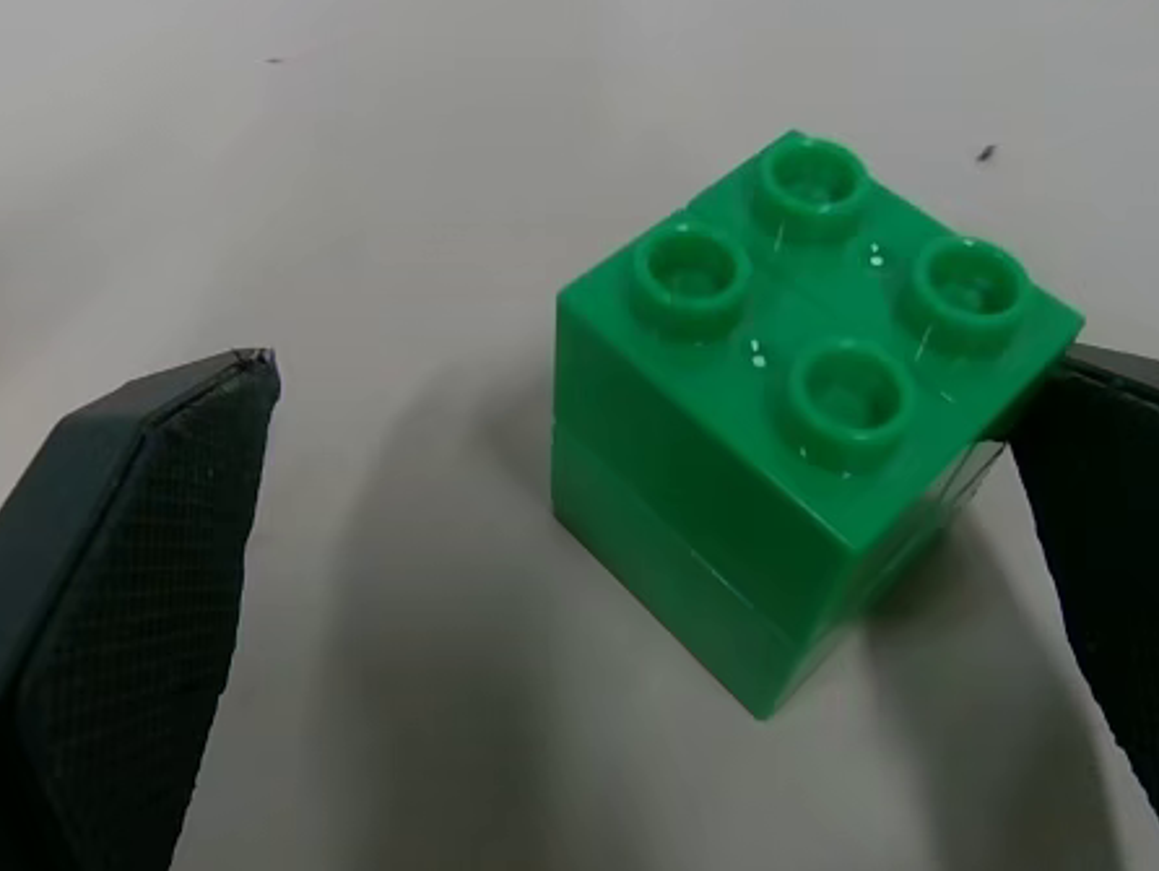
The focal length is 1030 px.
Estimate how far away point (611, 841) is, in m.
0.093
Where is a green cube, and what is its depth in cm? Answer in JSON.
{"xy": [796, 370], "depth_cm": 7.9}
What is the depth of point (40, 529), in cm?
6.4
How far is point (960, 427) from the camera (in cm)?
7.9
